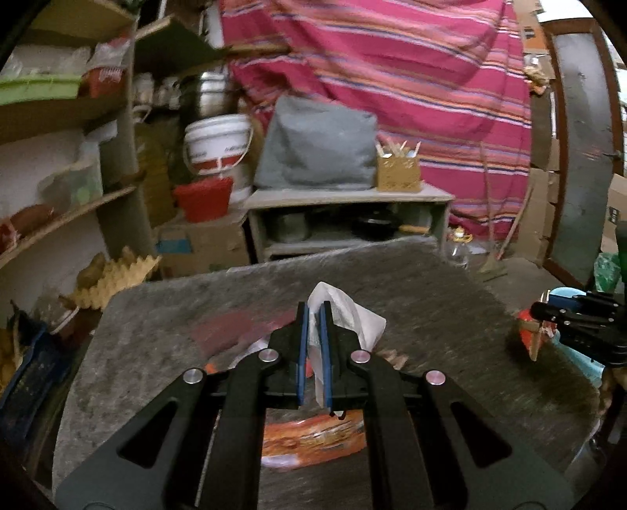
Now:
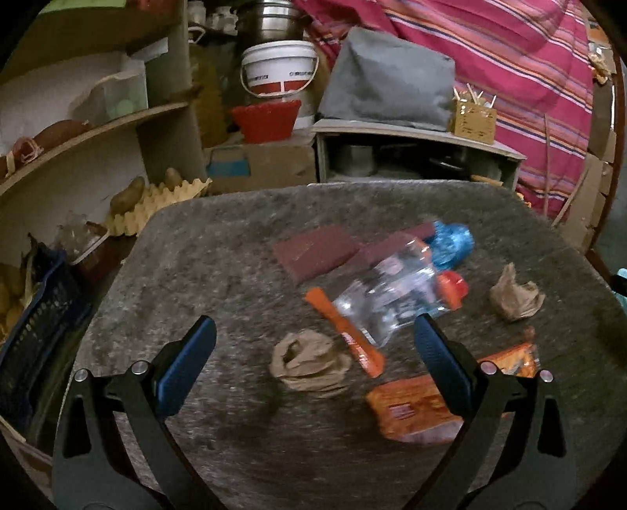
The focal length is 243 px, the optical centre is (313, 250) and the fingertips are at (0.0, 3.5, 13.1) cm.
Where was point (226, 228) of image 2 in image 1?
[163, 313]
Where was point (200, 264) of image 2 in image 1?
[145, 342]
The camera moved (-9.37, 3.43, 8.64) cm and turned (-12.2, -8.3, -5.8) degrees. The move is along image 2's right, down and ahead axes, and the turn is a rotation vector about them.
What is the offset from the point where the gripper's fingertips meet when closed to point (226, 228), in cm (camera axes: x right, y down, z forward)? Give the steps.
Same point in image 1: (163, 313)
Lens distortion: too large to triangulate
Estimated depth ≈ 31.2 cm
Right of the camera ≈ -11.7 cm
Down from the camera ≈ -2.9 cm
Offset = (right, down, depth) - fingertips = (-11.7, -2.9, 31.2) - (0.0, 3.5, 13.1) = (-11.7, -6.4, 18.1) cm
Is that point where the fingertips would close? no
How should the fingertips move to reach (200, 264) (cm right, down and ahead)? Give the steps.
Same point in image 1: (145, 342)
Lens distortion: too large to triangulate
Estimated depth ≈ 26.0 cm
Right of the camera ≈ -13.2 cm
Down from the camera ≈ 1.6 cm
Offset = (right, down, depth) - fingertips = (-13.2, 1.6, 26.0) - (0.0, 3.5, 13.1) = (-13.2, -1.9, 12.9) cm
Is that point where the fingertips would close? no
